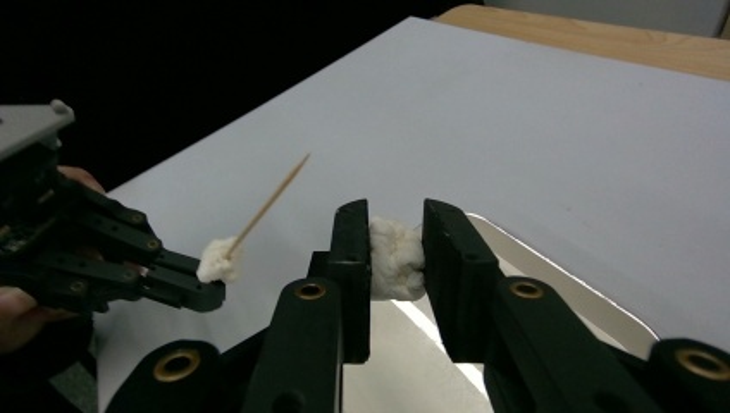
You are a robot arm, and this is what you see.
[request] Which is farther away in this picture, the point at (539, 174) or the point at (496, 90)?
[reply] the point at (496, 90)
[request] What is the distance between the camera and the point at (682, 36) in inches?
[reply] 14.4 in
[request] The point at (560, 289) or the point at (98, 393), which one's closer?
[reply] the point at (560, 289)
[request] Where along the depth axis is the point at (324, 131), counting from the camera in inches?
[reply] 16.1 in
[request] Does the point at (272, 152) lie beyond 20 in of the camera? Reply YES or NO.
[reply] NO
